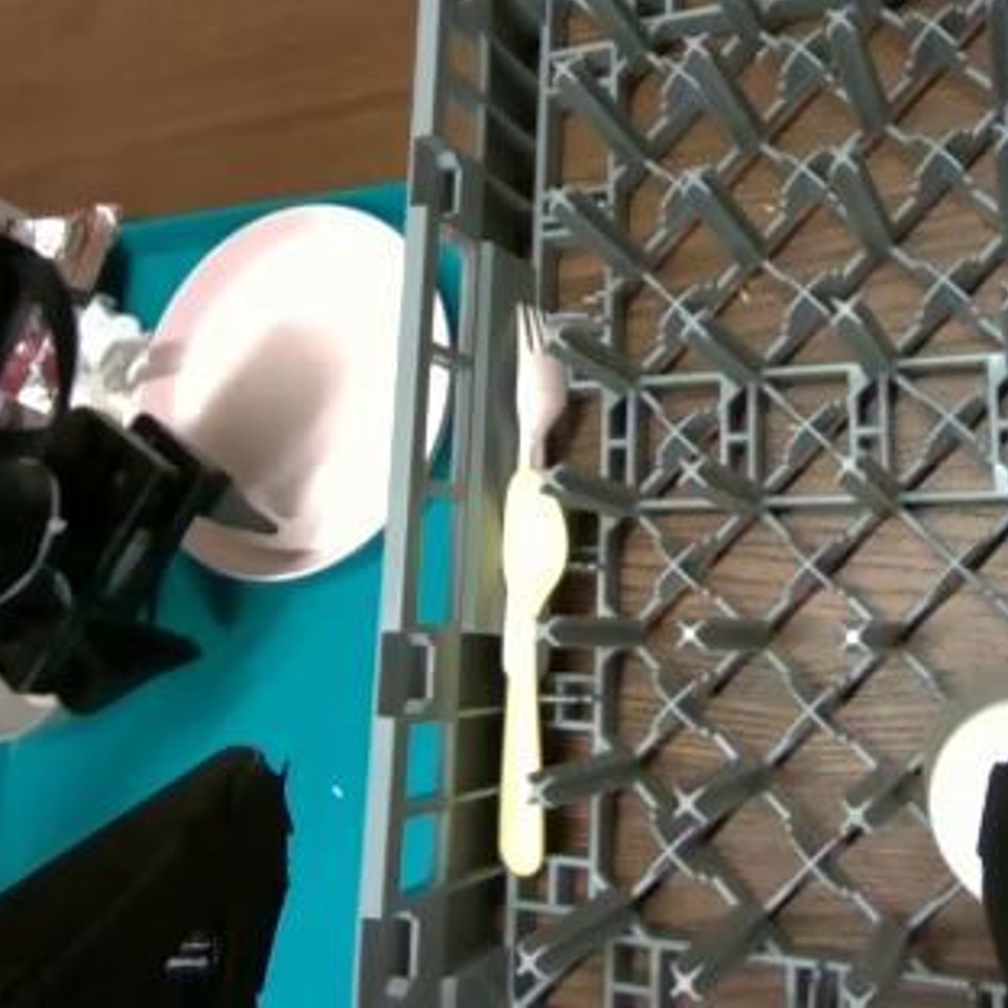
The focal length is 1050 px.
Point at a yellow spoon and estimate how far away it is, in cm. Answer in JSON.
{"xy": [534, 525], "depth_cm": 41.0}
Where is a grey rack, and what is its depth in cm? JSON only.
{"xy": [822, 82], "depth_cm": 44.1}
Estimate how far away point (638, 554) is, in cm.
43.6
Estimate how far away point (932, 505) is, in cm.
39.8
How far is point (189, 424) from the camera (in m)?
0.543
